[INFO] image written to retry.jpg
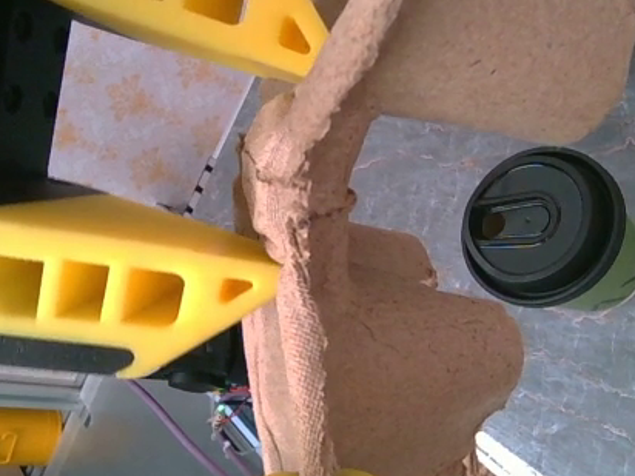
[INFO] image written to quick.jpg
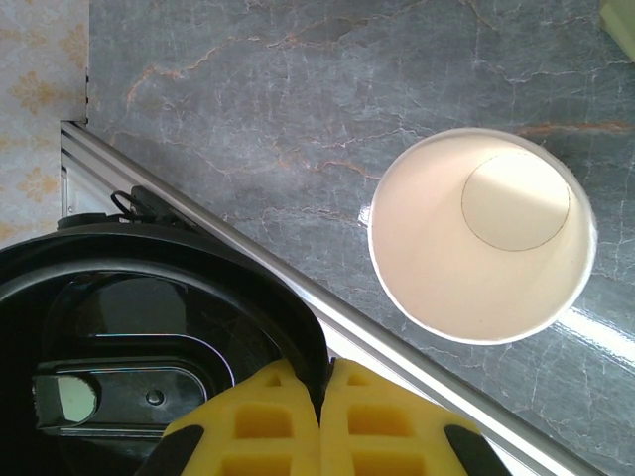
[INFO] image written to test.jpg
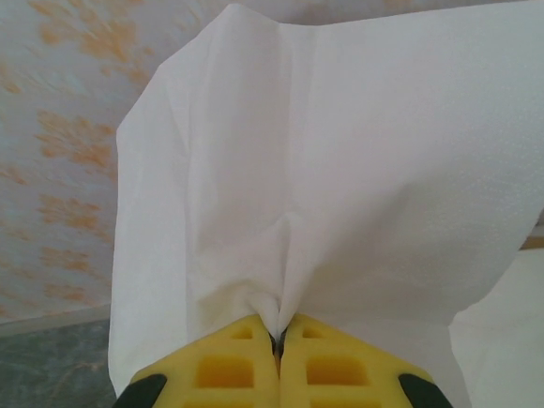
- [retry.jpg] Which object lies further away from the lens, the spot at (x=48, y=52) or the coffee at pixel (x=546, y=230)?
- the coffee at pixel (x=546, y=230)
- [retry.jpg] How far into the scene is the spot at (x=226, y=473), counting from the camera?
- approximately 60.2 cm
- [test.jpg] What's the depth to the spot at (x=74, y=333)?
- approximately 46.1 cm
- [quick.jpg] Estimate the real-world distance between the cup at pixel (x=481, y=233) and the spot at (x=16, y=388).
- approximately 24.2 cm
